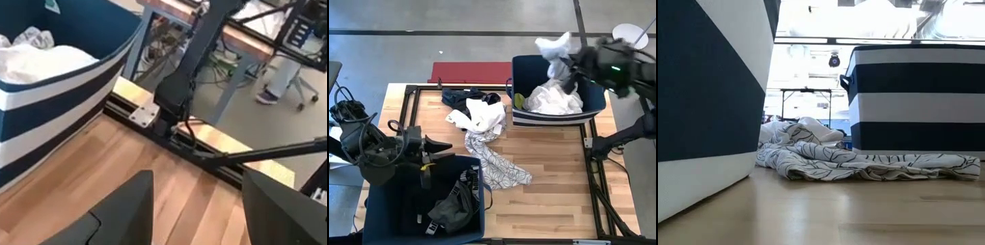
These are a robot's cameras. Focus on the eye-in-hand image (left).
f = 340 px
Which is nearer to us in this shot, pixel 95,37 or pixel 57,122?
That would be pixel 57,122.
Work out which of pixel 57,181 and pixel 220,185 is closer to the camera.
Pixel 57,181, it seems.
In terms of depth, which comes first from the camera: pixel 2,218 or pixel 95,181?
That would be pixel 2,218.
